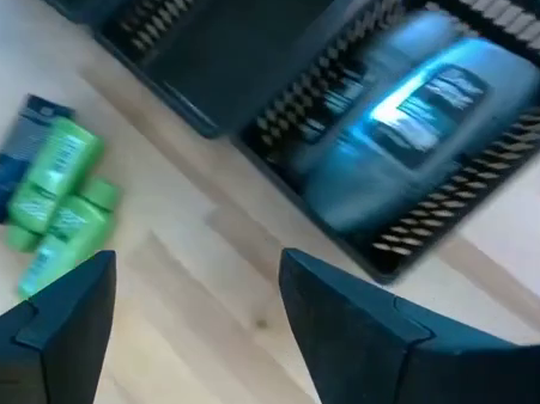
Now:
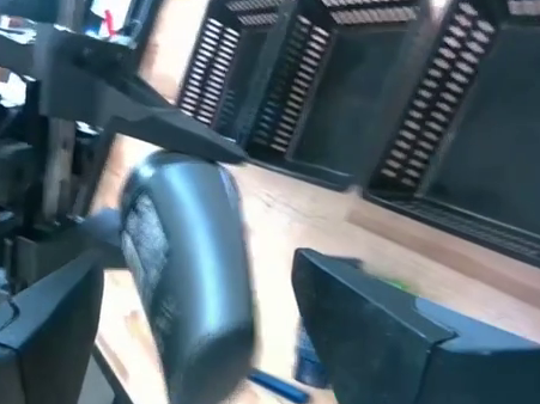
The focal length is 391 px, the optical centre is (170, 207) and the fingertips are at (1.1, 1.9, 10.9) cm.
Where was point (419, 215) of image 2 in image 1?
[141, 75]
